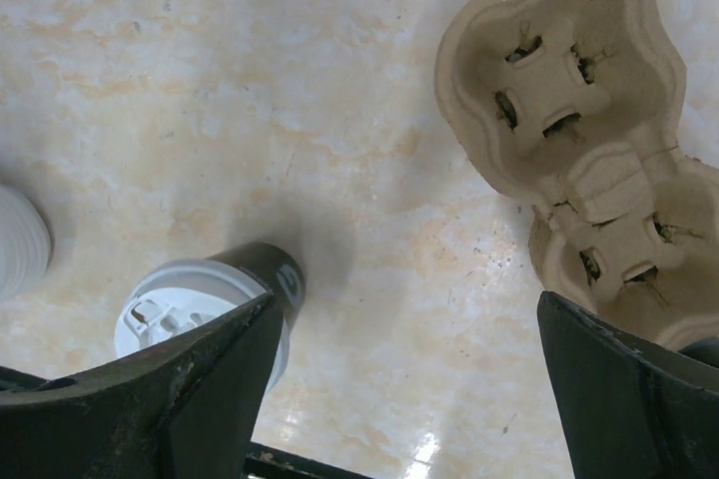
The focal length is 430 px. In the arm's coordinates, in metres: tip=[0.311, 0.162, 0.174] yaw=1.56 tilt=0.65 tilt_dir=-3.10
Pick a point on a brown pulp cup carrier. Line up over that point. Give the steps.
Brown pulp cup carrier: at (559, 72)
Going straight down, the gripper lands at: (422, 222)
Error right in the image: about 0.076 m
Error up in the image: about 0.093 m
Image right, in the arm's axes = (cos(yaw), sin(yaw)) = (cos(1.56), sin(1.56)) = (0.011, 1.000)
Image up, in the arm's axes = (-sin(yaw), cos(yaw)) = (-1.000, 0.011)
Move = error right * image right + error up * image up = 0.076 * (0.011, 1.000) + 0.093 * (-1.000, 0.011) = (-0.092, 0.077) m
Goal = tip + move = (0.311, 0.162) + (-0.092, 0.077) = (0.219, 0.239) m
Length of the move = sqrt((-0.092)^2 + 0.077^2) = 0.120 m
Lined up before the move (within 0.02 m)? 0.120 >= 0.02, so no
